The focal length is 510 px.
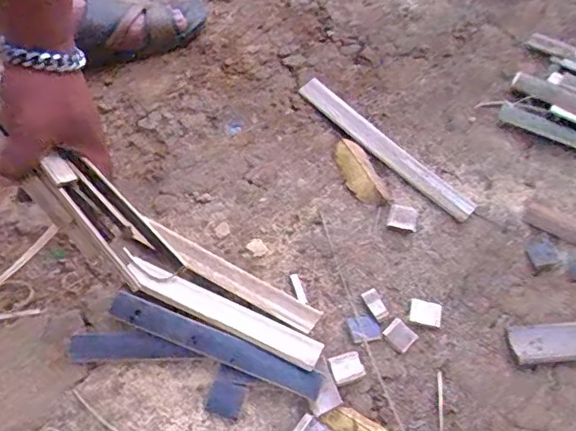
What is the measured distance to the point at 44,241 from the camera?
562 mm

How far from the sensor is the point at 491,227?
558 mm

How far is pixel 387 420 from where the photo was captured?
447mm

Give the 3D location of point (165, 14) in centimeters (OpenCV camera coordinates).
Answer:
(-16.5, -27.1, 69.8)

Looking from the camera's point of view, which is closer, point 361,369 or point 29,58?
point 29,58

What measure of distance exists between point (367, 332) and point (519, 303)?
16.1 cm

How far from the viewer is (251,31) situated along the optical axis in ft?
2.388

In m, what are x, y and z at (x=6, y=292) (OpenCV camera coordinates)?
(-0.282, 0.077, 0.528)

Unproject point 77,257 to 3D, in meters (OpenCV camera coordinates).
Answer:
(-0.221, 0.044, 0.548)

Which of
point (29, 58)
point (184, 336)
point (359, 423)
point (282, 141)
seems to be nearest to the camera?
point (29, 58)

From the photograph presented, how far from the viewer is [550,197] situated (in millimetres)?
583

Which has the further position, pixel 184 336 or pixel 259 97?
pixel 259 97

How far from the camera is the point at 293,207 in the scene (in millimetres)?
574

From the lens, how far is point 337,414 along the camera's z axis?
0.444m

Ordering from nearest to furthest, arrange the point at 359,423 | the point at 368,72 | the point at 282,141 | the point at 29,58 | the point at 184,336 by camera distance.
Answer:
the point at 29,58, the point at 359,423, the point at 184,336, the point at 282,141, the point at 368,72

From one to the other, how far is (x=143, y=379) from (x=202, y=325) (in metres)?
0.070

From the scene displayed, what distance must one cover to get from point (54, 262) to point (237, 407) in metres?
0.253

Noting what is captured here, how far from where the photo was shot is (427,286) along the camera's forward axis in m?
0.522

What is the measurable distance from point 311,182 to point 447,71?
0.907 feet

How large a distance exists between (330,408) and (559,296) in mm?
263

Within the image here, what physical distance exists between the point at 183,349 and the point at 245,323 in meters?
0.062

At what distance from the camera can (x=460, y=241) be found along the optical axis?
545 millimetres

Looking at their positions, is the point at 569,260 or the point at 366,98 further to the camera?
the point at 366,98
